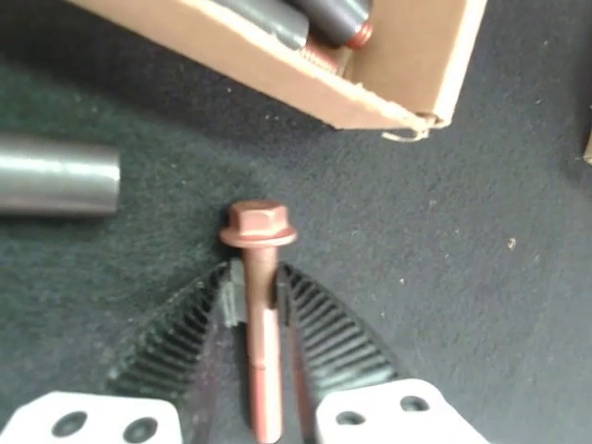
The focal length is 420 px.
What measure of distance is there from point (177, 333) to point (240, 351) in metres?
0.059

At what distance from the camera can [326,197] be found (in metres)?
0.152

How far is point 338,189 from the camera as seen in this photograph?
154mm

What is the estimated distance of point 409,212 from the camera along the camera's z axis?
6.77 inches

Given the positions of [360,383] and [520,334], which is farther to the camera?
[520,334]

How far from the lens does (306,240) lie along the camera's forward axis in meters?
0.152

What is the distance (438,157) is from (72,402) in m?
0.154

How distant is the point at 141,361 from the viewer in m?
0.087

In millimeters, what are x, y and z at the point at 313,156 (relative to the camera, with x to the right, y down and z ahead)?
(9, -20, 146)

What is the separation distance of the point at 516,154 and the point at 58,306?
19.7 centimetres

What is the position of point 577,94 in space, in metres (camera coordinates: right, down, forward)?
(0.148, -0.061, 0.214)

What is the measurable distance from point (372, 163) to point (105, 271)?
99mm

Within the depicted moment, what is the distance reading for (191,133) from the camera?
0.127 meters

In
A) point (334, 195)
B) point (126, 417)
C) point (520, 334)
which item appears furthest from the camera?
point (520, 334)

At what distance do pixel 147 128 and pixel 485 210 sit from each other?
0.498 ft

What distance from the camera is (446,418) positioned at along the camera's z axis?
0.074m

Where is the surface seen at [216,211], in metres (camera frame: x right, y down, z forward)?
(-0.023, -0.001, 0.135)

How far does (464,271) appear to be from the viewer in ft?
0.636

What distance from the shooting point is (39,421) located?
7.0 centimetres

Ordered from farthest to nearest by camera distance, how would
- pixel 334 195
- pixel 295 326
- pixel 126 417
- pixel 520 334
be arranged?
1. pixel 520 334
2. pixel 334 195
3. pixel 295 326
4. pixel 126 417

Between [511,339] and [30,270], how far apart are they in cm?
21.8

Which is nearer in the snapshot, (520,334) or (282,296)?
(282,296)

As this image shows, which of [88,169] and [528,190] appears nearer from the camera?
[88,169]
